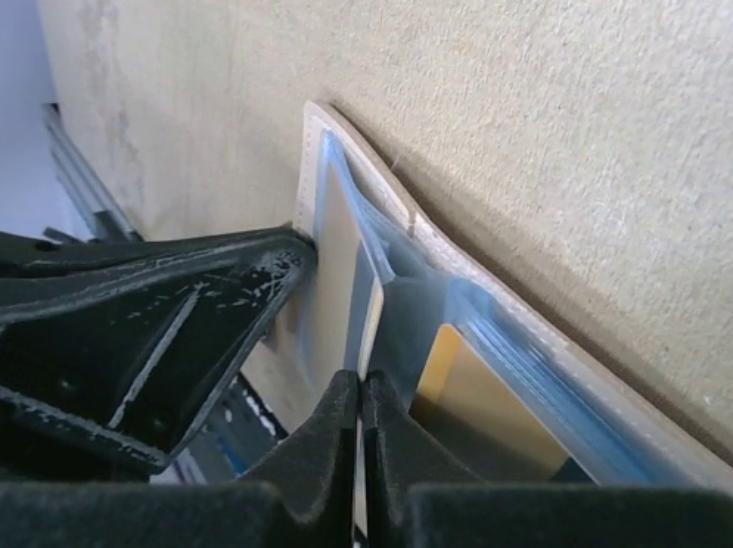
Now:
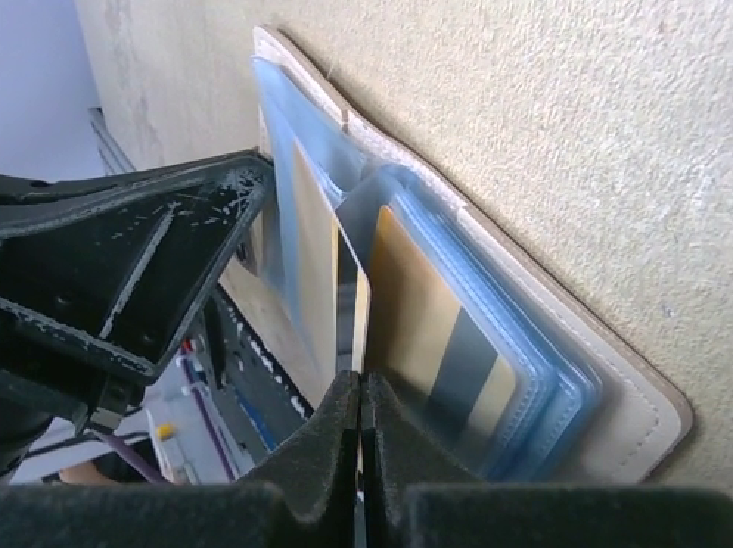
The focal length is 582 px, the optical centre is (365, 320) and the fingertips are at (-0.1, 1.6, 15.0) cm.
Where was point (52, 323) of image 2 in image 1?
[57, 413]
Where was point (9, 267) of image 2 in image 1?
[10, 349]
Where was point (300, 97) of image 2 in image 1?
[358, 189]
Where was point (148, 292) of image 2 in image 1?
[163, 375]
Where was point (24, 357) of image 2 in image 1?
[19, 444]
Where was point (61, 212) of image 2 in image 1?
[75, 294]
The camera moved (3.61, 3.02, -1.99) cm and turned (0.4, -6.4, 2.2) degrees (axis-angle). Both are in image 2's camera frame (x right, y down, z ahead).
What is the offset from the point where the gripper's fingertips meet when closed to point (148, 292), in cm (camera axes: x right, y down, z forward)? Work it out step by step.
Match in image 1: (163, 375)
Lens distortion: small
With the camera's turn undone = (163, 375) rotated by (-0.4, 6.4, -2.2) degrees = (236, 384)
Disparity in y = 384 − 292 = 92 px
Pixels from centre = 384 − 320 = 64 px
Depth = (focal length × move down − pixels from centre × move ahead) / disparity = (582 × 3.02 − 64 × (-1.99)) / 92 = (1757.64 − (-127.36)) / 92 = 1885 / 92 = 20.5 cm
Right of the camera = (x − centre x) × depth / focal length = (148 − 365) × 20.5 / 582 = -7.6 cm
Down from the camera = (y − centre y) × depth / focal length = (292 − 320) × 20.5 / 582 = -1.0 cm
From the fingertips = (right, down, depth) − fingertips = (-7.6, -1.0, 20.5) − (-0.1, 1.6, 15.0) = (-7.5, -2.6, 5.5) cm
Between the fingers? no
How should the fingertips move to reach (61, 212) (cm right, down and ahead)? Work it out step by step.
Match in image 1: (75, 294)
Lens distortion: small
With the camera's turn undone = (75, 294) rotated by (-0.4, 6.4, -2.2) degrees = (152, 309)
Disparity in y = 309 − 212 = 97 px
Pixels from centre = 309 − 320 = -11 px
Depth = (focal length × move down − pixels from centre × move ahead) / disparity = (582 × 3.02 − (-11) × (-1.99)) / 97 = (1757.64 − 21.89) / 97 = 1735.75 / 97 = 17.9 cm
Right of the camera ≈ -9.5 cm
Down from the camera ≈ -3.3 cm
From the fingertips = (right, down, depth) − fingertips = (-9.5, -3.3, 17.9) − (-0.1, 1.6, 15.0) = (-9.4, -4.9, 2.9) cm
Between the fingers? no
